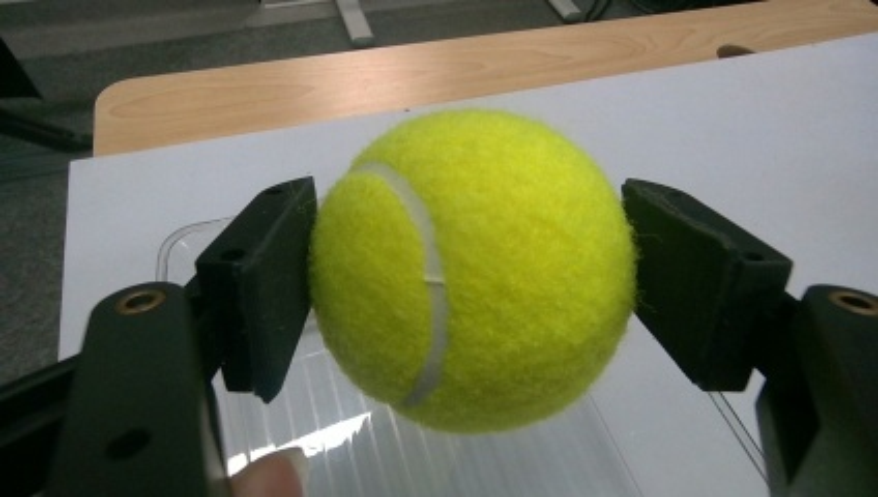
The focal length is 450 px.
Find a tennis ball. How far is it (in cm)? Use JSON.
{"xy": [477, 272], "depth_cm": 7.9}
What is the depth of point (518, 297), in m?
0.079
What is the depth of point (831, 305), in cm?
6.9
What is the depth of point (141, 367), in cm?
6.0
